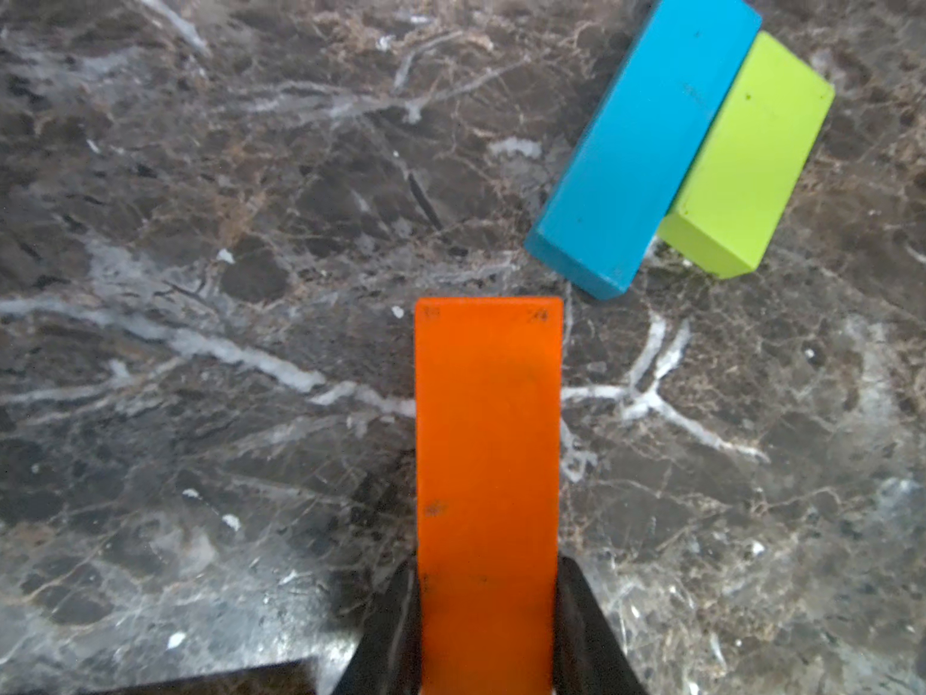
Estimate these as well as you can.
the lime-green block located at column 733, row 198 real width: 3.1 centimeters
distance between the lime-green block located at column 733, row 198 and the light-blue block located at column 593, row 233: 4.5 centimeters
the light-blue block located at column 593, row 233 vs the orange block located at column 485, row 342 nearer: the orange block
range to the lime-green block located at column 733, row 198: 11.6 centimeters
